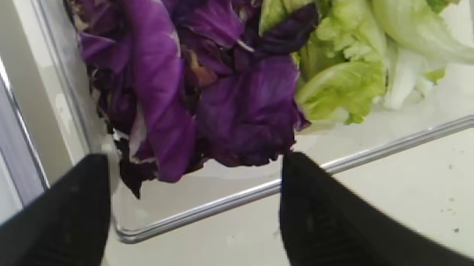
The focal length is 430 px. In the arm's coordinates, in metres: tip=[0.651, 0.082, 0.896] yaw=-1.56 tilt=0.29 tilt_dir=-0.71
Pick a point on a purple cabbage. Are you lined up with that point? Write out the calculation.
Purple cabbage: at (174, 70)
Going straight down, the gripper lands at: (165, 128)
Gap right in the picture ≈ 0.003 m
Gap up in the picture ≈ 0.025 m
Picture right, in the arm's axes = (cos(yaw), sin(yaw)) = (cos(-1.56), sin(-1.56)) = (0.011, -1.000)
Picture up, in the arm's axes = (-sin(yaw), cos(yaw)) = (1.000, 0.011)
Move = gap right * picture right + gap up * picture up = 0.003 * (0.011, -1.000) + 0.025 * (1.000, 0.011) = (0.025, -0.003) m
New position = tip + move = (0.651, 0.082) + (0.025, -0.003) = (0.676, 0.079) m
Distance to move = sqrt(0.025^2 + (-0.003)^2) = 0.025 m
Lined up (within 0.02 m)? 0.025 >= 0.02, so no
